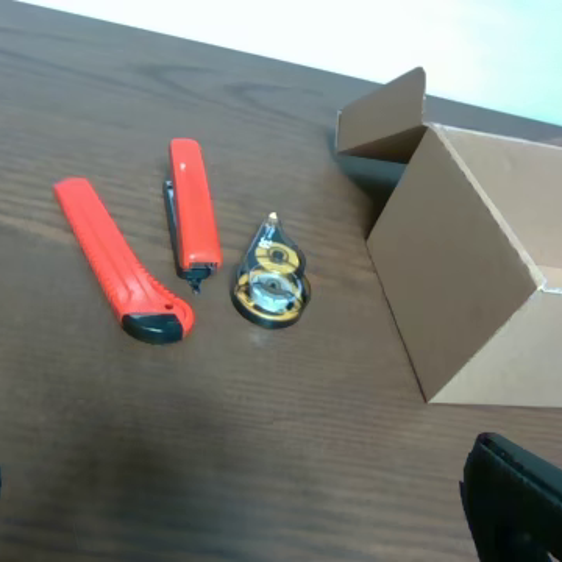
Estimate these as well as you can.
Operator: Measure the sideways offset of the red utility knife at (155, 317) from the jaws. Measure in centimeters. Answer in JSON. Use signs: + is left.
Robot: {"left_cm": 3.7}
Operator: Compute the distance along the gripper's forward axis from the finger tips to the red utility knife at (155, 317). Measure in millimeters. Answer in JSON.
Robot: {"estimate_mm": 159}
